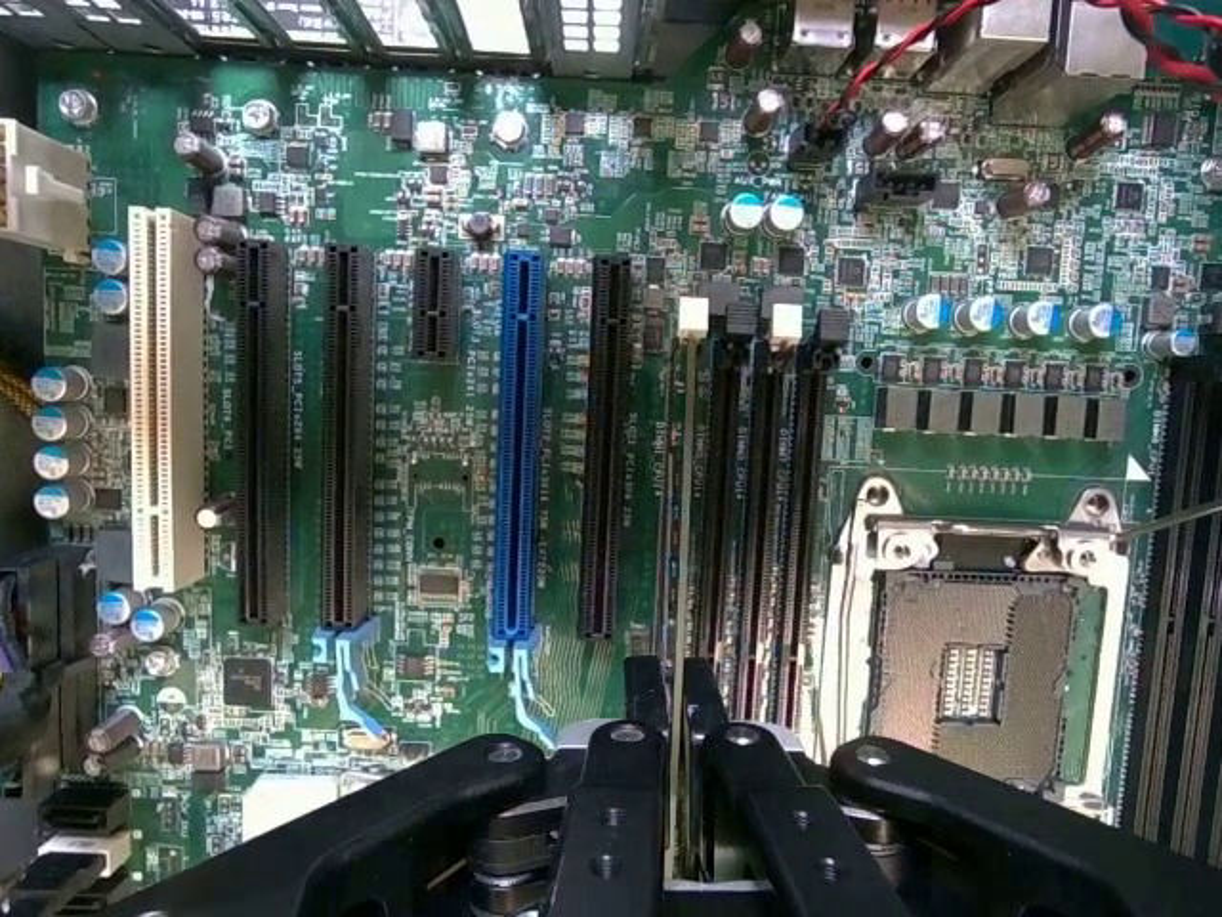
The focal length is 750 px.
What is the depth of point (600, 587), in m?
0.18
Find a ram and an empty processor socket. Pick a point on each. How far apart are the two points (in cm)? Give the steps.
Ram: at (674, 535), depth ≈ 18.5 cm
Empty processor socket: at (976, 660), depth ≈ 18.9 cm
Difference in the image plane ≈ 8.3 cm
Depth difference = 18.9 − 18.5 = 0.4 cm
Distance = √(difference in the image plane² + depth difference²) = √(8.3² + 0.4²) = 8.3 cm
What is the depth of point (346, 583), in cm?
17.8
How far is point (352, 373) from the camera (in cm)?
17.5
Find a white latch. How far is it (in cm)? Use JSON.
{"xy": [690, 319], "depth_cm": 16.3}
